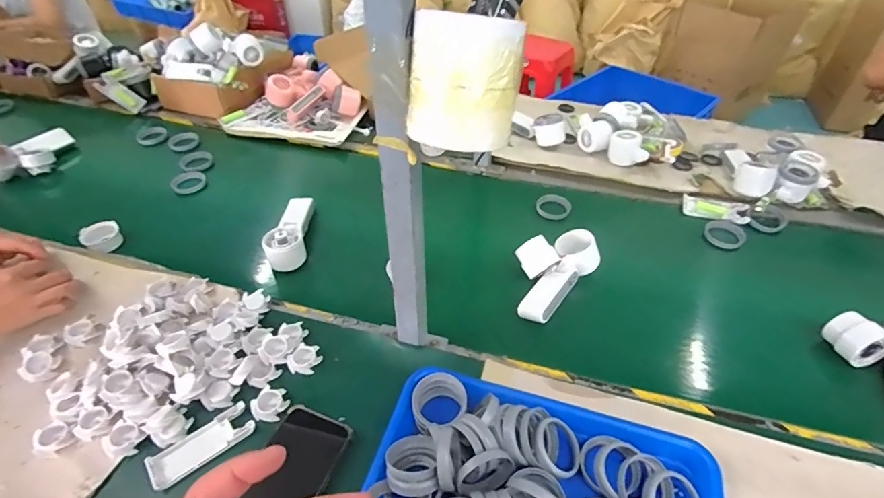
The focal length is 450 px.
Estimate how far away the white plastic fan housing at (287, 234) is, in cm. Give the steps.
Opposite edges: (292, 198), (281, 272)
Real size ≈ 11.9 cm
Apparent size = √((292 - 281)² + (272 - 198)²) = 75 px
Depth = focal length · real size / apparent size = 450 · 11.9 / 75 = 71.4 cm
